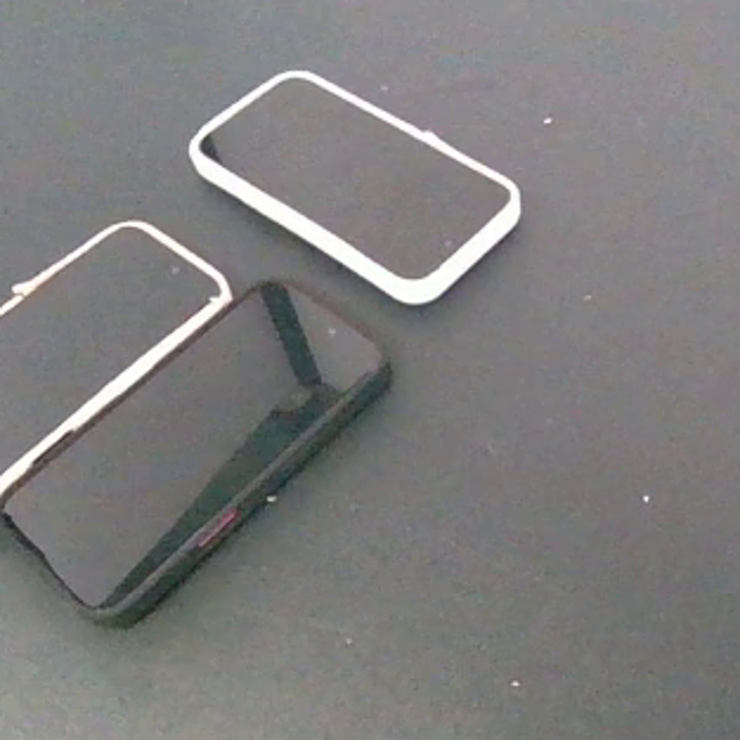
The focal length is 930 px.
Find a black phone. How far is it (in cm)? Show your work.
Pixel: (131, 502)
Opposite edges: (52, 576), (333, 312)
Size in pixels = √((333 - 52)² + (576 - 312)²) = 386 px
Actual size ≈ 15.0 cm
Distance from the camera = focal length · actual size / size in pixels = 930 · 15.0 / 386 = 36.1 cm
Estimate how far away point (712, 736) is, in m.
0.295
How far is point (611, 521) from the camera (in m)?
0.335
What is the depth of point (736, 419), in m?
0.352
